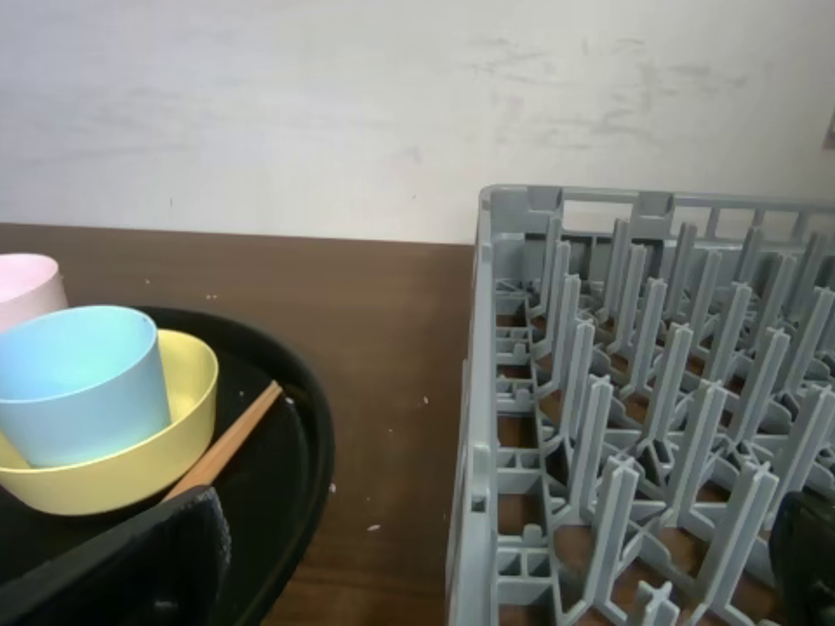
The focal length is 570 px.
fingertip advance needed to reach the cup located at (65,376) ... 17.9 cm
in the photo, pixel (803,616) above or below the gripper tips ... below
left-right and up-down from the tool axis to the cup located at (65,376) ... 22.4 cm to the left / 8.2 cm down
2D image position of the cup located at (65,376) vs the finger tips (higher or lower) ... higher
